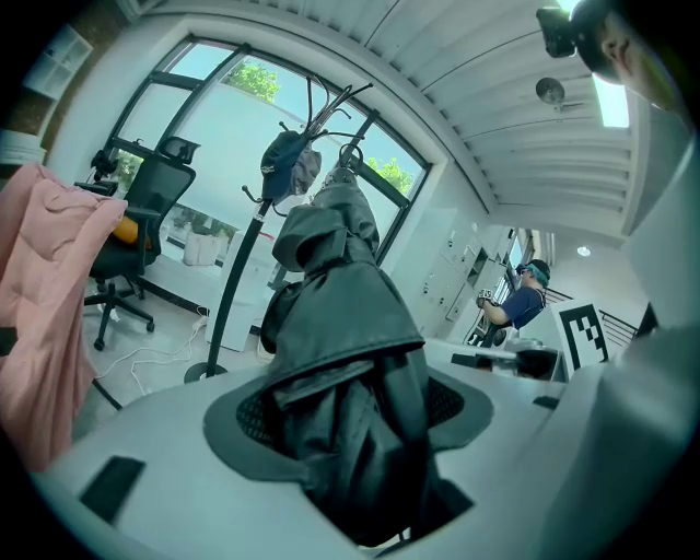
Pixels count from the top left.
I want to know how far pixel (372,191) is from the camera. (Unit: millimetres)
1628
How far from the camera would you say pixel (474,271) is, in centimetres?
154.1
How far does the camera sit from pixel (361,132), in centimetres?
137.1
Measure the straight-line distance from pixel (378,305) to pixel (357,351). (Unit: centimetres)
2.7
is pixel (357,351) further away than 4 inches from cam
no
